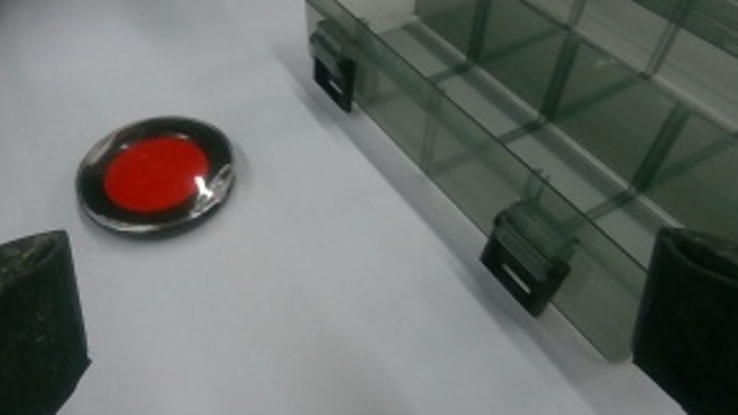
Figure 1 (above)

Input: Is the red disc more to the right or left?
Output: left
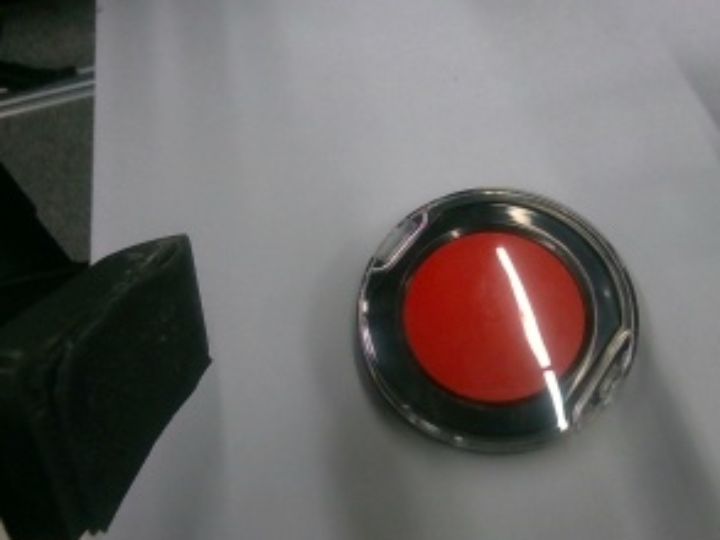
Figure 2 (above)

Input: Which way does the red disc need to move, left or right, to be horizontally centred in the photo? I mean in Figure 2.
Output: left
